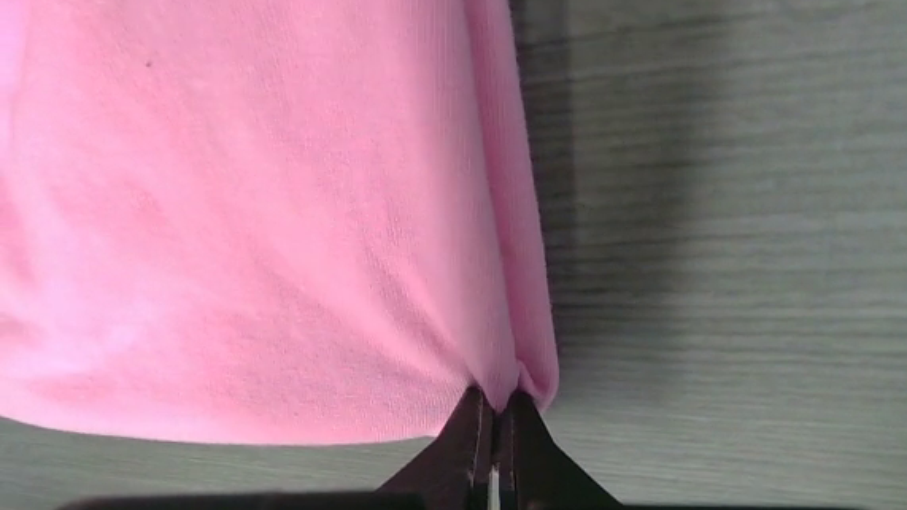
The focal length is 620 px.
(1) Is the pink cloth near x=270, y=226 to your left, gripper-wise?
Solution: Yes.
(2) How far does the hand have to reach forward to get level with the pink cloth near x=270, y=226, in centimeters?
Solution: 1.8 cm.
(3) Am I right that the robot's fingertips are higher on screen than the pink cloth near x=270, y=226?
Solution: No.
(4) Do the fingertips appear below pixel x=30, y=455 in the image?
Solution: No.
